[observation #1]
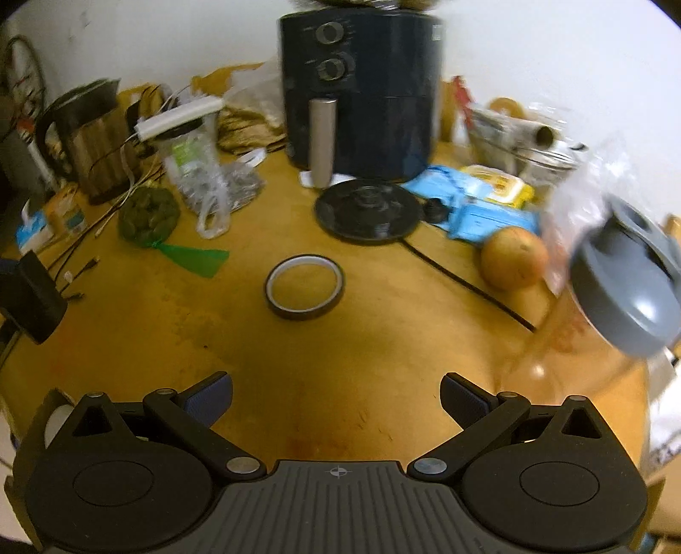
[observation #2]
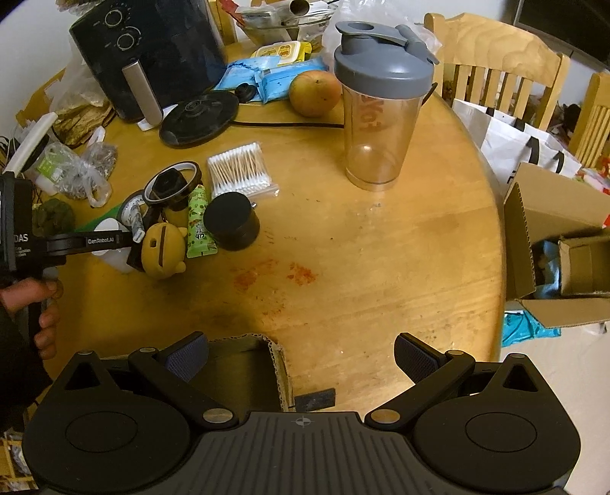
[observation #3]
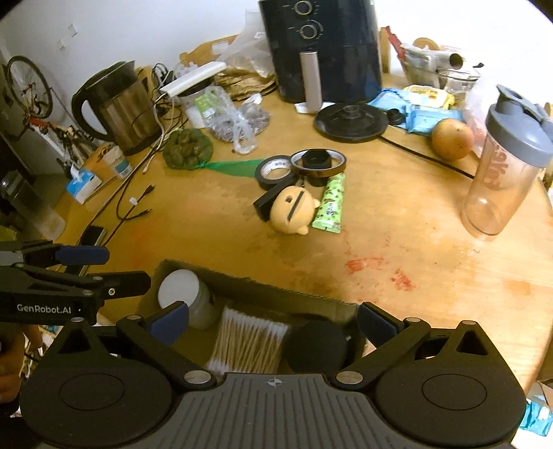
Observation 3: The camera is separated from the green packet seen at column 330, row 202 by 34.5 centimetres.
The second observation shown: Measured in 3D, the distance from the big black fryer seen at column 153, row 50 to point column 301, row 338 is 50.7 centimetres.
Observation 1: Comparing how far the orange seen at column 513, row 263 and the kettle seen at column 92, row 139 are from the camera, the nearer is the orange.
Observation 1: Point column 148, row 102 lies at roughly 66.4 centimetres from the camera.
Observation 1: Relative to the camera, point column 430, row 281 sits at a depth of 35.3 centimetres.
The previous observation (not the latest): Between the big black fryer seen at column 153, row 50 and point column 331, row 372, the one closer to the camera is point column 331, row 372.
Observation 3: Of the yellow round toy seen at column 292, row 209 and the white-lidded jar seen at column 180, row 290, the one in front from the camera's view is the white-lidded jar.
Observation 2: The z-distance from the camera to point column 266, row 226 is 33.7 centimetres.
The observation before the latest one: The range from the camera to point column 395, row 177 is 32.5 centimetres.
